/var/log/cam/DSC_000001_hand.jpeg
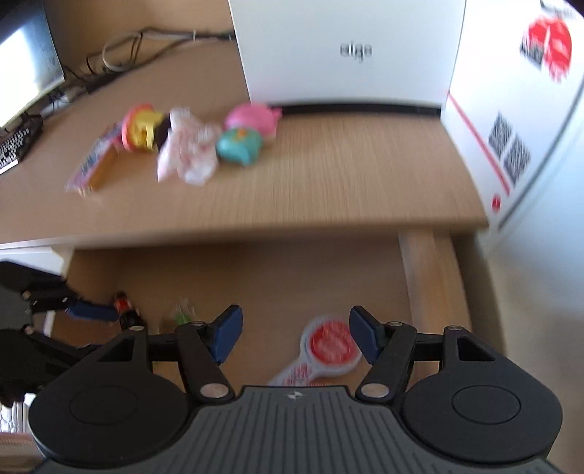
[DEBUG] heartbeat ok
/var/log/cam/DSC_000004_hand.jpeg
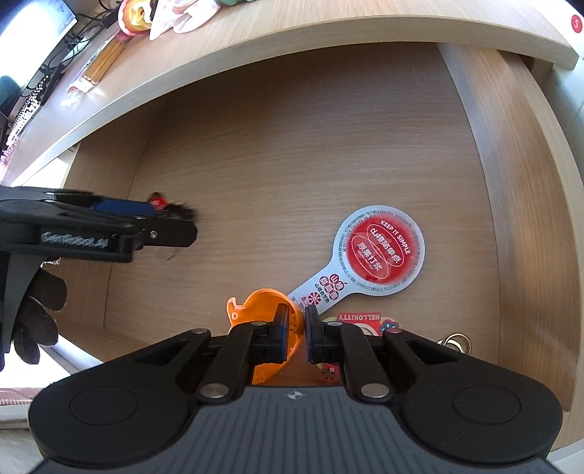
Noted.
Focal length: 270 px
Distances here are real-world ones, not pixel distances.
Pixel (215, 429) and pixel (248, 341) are 37 millimeters apart.
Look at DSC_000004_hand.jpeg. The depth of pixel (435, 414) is 42 millimeters.
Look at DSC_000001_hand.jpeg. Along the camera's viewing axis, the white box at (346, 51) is 194 millimeters out.
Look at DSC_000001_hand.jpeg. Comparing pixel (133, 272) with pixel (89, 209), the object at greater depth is pixel (133, 272).
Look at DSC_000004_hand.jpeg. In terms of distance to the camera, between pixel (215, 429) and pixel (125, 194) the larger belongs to pixel (125, 194).
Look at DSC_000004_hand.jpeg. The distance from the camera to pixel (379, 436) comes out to 40 millimeters.
